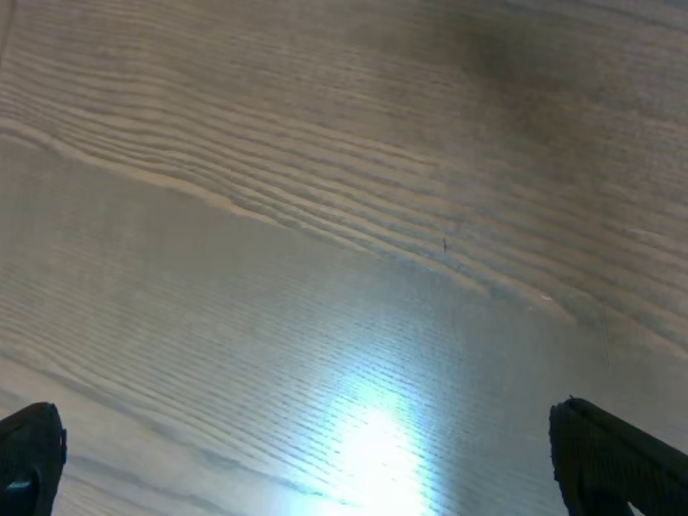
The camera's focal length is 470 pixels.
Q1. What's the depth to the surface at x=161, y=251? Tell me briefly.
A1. 375 millimetres, roughly.

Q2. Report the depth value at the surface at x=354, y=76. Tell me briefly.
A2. I'd estimate 344 millimetres.

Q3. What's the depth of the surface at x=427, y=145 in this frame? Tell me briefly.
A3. 335 millimetres.

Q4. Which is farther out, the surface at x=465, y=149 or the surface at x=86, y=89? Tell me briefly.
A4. The farther one is the surface at x=86, y=89.

